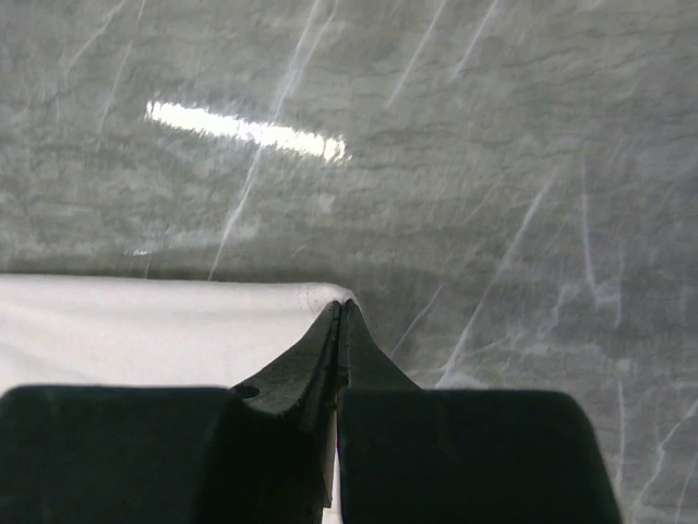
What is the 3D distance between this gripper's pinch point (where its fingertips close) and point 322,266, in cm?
4.7

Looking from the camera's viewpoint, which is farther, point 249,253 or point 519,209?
point 249,253

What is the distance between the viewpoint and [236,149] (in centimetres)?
18.7

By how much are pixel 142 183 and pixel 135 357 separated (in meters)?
0.091

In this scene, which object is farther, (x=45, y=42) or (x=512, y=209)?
(x=45, y=42)

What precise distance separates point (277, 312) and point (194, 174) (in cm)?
7.4

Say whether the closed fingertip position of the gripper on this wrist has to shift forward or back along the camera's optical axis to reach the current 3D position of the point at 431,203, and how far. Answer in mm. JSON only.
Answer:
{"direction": "forward", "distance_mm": 26}

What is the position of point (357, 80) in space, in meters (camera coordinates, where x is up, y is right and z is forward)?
(0.071, 0.000, 0.170)

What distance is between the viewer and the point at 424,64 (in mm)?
163

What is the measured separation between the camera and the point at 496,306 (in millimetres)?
179

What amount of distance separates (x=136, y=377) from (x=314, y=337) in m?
0.164

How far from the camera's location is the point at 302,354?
0.098 m

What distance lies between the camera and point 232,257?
0.200 meters

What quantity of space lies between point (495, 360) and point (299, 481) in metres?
0.141

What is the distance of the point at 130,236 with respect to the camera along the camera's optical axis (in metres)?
0.210

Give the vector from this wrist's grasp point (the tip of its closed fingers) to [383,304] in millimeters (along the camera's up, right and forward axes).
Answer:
(-1, 17, 41)

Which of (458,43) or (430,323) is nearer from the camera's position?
(458,43)

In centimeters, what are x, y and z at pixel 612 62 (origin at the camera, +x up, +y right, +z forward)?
(7.0, 9.0, 15.0)

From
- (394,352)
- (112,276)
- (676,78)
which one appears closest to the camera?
(676,78)

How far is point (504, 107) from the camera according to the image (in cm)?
16.1

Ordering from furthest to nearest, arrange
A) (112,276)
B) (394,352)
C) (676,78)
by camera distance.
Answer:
(112,276)
(394,352)
(676,78)

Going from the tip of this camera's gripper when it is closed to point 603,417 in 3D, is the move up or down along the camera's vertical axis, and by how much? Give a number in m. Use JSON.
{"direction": "down", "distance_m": 0.049}

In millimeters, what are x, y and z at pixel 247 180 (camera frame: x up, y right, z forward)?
(35, -49, 190)

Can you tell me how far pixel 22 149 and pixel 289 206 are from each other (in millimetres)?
143

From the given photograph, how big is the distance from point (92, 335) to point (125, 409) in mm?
230

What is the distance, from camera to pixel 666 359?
17.0 cm

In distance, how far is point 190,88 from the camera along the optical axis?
18.6 cm
